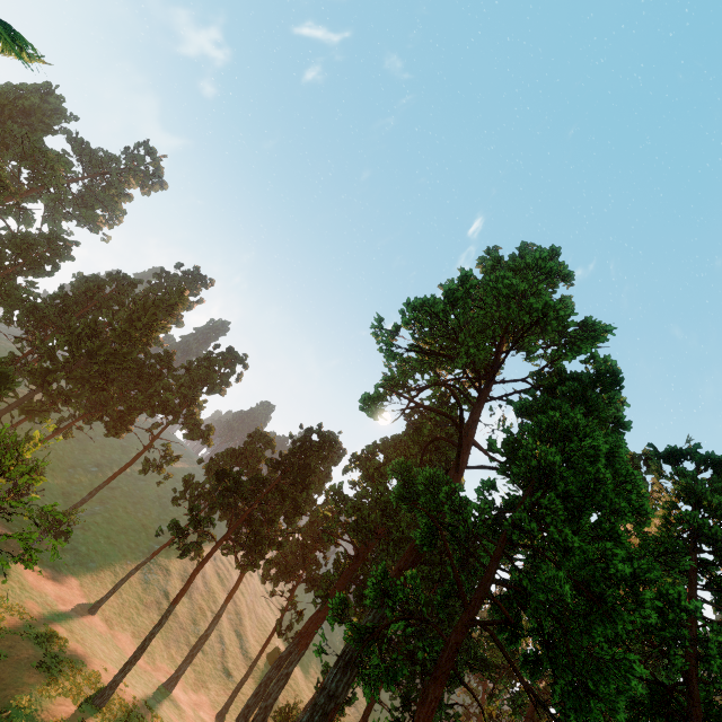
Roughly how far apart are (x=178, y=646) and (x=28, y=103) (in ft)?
302

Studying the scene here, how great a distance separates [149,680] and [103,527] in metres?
26.1

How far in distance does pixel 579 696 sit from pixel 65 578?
150ft

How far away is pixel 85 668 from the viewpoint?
24.5 m

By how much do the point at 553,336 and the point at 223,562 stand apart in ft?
228

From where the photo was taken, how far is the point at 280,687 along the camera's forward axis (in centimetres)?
2595

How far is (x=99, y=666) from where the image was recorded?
26.1 m

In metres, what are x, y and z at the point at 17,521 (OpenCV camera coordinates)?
(-36.72, 17.19, 38.59)

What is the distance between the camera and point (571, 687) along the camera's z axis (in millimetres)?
11672

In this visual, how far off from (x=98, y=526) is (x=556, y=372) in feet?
197

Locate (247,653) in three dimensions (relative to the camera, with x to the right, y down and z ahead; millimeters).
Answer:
(-16292, 42067, 51875)

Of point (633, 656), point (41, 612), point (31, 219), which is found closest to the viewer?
point (633, 656)

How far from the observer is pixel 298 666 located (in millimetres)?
63125

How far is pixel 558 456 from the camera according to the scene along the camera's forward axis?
46.0 feet

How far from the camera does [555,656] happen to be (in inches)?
569

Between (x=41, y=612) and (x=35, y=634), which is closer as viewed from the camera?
(x=35, y=634)

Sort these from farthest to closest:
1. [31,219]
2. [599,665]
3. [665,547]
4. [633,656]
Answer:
[31,219], [665,547], [599,665], [633,656]

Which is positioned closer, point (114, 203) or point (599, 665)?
point (599, 665)

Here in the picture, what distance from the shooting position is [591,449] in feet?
45.8

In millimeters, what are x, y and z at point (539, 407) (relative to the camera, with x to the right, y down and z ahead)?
(10371, 2715, 20938)

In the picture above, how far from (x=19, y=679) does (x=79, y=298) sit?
45.6 meters

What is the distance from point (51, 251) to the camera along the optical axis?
169ft

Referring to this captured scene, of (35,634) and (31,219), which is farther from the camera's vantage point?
(31,219)
